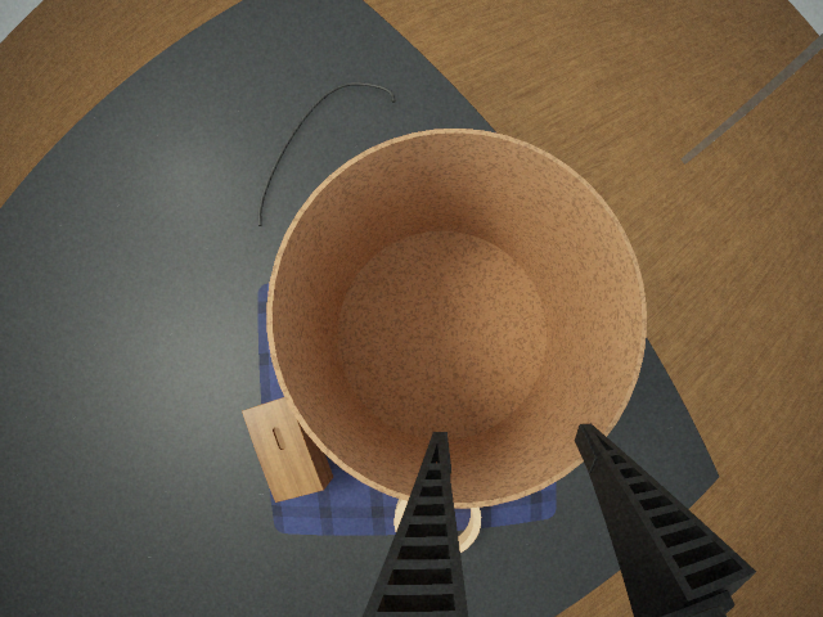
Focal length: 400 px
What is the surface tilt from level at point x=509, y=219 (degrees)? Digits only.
89

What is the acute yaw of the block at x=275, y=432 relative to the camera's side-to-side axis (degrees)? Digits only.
70

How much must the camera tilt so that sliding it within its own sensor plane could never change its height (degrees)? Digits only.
8

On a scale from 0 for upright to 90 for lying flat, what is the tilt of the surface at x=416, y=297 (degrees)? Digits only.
90

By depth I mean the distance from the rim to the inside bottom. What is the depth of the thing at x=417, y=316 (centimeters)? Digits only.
20.0

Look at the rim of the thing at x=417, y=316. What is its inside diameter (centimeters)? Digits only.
23.3

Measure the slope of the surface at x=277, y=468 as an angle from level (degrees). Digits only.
0

